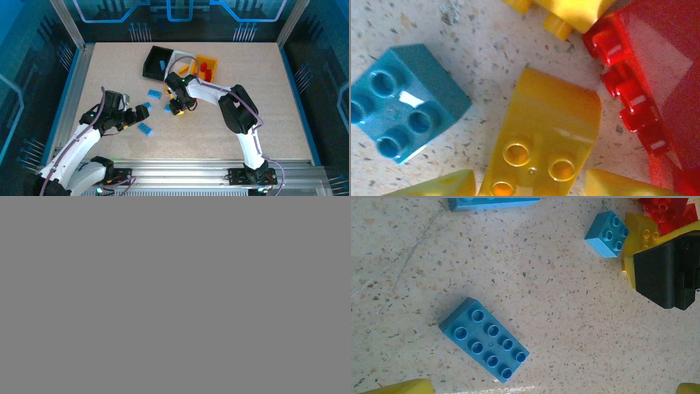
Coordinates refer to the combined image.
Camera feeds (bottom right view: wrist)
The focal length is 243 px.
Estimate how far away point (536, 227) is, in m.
0.207
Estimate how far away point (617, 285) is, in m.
0.270
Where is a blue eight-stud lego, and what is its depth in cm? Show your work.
Pixel: (484, 340)
Edge pixels: (454, 310), (515, 371)
Size in pixels = sqrt((515 - 454)**2 + (371 - 310)**2) = 86 px
Actual size ~ 6.5 cm
Depth = focal length * actual size / size in pixels = 243 * 6.5 / 86 = 18.4 cm
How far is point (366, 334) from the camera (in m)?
0.152
